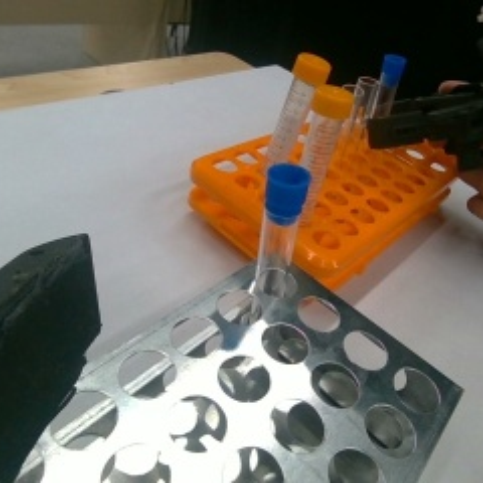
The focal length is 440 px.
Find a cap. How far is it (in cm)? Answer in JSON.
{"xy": [288, 184], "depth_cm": 16.2}
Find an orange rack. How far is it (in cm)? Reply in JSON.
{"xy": [385, 186], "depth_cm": 33.3}
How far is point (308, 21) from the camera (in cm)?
127.5
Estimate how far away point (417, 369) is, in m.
0.172
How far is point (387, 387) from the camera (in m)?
0.162
